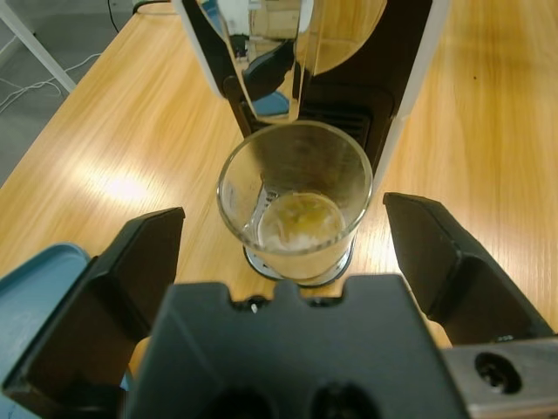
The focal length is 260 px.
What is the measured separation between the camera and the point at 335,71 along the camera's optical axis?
108 millimetres

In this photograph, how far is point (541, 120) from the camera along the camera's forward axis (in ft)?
0.779

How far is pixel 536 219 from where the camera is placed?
8.03 inches

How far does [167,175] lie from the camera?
0.271 meters

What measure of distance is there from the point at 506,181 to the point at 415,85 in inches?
7.07

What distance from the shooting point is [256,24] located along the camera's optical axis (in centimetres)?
7.0

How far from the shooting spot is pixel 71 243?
240mm

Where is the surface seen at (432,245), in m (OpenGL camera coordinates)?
(0.049, -0.006, -0.085)

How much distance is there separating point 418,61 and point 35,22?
11.737ft

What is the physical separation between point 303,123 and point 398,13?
57mm

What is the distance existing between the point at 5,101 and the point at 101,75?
2352mm

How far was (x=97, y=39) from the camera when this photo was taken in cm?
187.0

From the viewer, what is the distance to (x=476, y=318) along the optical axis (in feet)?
0.239

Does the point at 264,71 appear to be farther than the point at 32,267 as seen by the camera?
No

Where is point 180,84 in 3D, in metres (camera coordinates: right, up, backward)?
(-0.131, 0.178, -0.325)

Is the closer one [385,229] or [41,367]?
[41,367]

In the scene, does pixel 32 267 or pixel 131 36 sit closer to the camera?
pixel 32 267
